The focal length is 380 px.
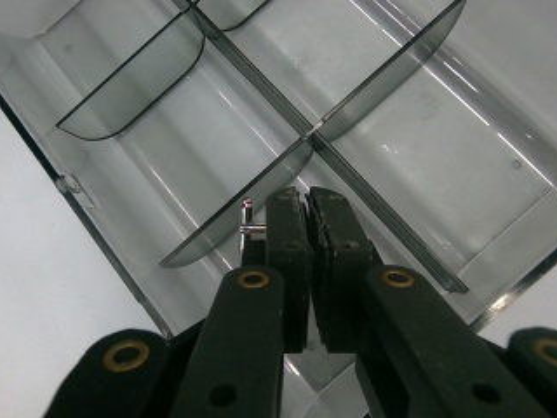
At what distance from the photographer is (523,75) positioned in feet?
0.408

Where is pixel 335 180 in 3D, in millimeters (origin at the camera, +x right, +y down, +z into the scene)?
(19, -10, 130)

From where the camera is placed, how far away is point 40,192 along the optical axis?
0.152 metres

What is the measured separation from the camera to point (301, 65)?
13.7 cm

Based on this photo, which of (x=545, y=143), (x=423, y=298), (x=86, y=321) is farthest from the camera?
(x=86, y=321)

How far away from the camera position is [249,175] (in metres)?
0.135

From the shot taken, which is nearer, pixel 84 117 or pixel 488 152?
pixel 488 152

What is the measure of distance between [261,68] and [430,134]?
65 mm

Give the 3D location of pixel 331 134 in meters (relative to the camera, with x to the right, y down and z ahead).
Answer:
(0.018, -0.025, 0.130)

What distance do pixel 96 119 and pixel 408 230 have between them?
122 millimetres

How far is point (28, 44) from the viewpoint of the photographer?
159 mm

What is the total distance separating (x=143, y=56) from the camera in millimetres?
147

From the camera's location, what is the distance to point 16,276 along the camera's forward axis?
0.487ft

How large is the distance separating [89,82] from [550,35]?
0.556ft

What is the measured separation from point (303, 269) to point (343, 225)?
0.55 inches

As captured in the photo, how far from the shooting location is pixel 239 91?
14.0cm

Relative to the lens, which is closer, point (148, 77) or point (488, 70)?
point (488, 70)

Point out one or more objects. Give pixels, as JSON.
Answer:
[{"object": "divider", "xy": [235, 216]}]
